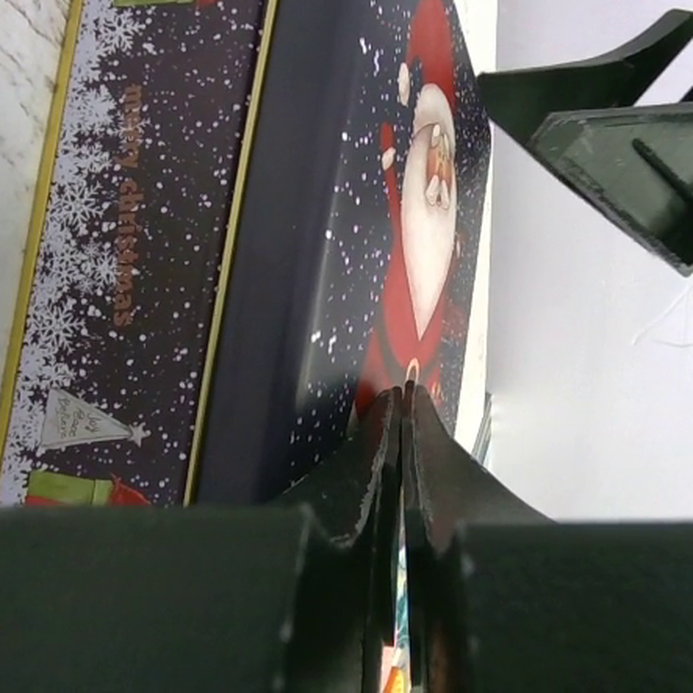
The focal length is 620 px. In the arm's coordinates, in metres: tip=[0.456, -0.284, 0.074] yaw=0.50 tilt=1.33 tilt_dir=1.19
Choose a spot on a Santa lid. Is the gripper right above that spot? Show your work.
Santa lid: at (429, 44)
Going straight down, the gripper lands at: (175, 373)
Error right in the picture ≈ 0.026 m
Error up in the picture ≈ 0.085 m
Picture right, in the arm's axes = (cos(yaw), sin(yaw)) = (cos(0.50), sin(0.50)) = (0.878, 0.479)
Picture up, in the arm's axes = (-sin(yaw), cos(yaw)) = (-0.479, 0.878)
Move = error right · picture right + error up · picture up = 0.026 · (0.878, 0.479) + 0.085 · (-0.479, 0.878) = (-0.018, 0.087) m
Target = tip + move = (0.456, -0.284) + (-0.018, 0.087) = (0.438, -0.197) m
Distance to move = √((-0.018)² + 0.087²) = 0.089 m
Lined up (within 0.02 m)? 0.089 ≥ 0.02, so no
